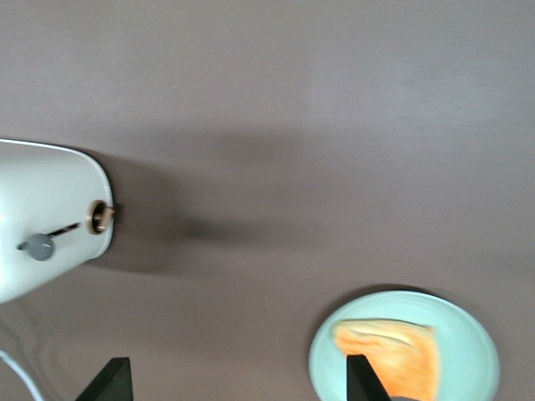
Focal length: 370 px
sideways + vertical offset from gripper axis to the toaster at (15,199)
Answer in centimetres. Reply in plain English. The in-plane displacement between the gripper axis and the toaster at (15,199) amounts to 20.4 cm left and 5.8 cm up.
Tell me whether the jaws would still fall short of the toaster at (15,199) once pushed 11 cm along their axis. Yes
